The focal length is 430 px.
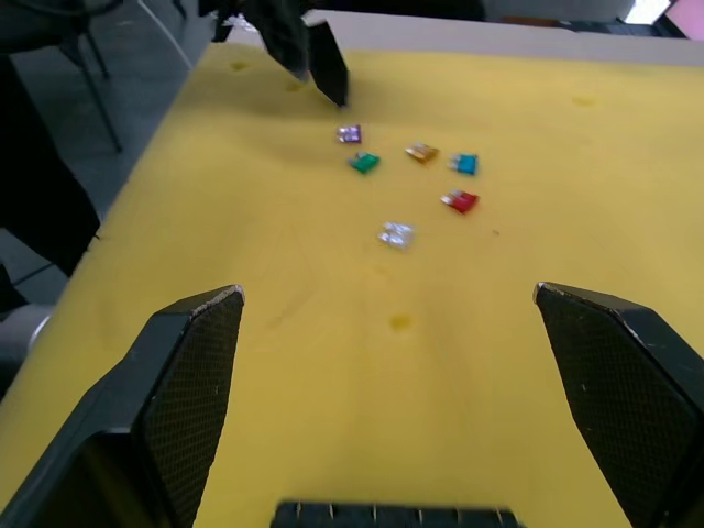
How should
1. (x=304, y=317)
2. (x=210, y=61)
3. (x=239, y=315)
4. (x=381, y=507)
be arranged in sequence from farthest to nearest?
(x=210, y=61)
(x=304, y=317)
(x=381, y=507)
(x=239, y=315)

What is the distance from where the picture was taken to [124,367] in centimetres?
6.3

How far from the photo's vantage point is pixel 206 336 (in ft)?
0.257

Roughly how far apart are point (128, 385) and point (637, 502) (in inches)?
3.14

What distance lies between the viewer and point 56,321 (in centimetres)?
23.2

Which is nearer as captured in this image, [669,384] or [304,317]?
[669,384]

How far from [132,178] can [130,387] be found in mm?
284

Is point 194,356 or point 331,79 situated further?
point 331,79

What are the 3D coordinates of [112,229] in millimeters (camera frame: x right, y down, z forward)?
(-151, -23, 275)

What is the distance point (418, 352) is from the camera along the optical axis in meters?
0.224

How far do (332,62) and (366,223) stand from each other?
0.162 meters

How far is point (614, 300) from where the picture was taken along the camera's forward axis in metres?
0.080

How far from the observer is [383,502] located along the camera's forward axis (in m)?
0.179

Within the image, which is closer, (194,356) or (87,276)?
(194,356)

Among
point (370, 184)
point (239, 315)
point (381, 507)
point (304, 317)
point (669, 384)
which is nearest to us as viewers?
point (669, 384)

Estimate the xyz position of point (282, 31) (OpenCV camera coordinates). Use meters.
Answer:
(-0.047, -0.163, 0.299)

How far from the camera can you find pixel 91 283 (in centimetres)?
24.8

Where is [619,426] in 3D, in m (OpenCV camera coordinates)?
(0.045, 0.027, 0.072)

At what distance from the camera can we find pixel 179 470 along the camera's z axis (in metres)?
0.066

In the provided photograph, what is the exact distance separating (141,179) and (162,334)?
0.271 meters

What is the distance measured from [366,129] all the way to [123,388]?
0.316 meters

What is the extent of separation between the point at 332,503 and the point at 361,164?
0.724 feet

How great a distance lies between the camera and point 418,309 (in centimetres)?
24.2
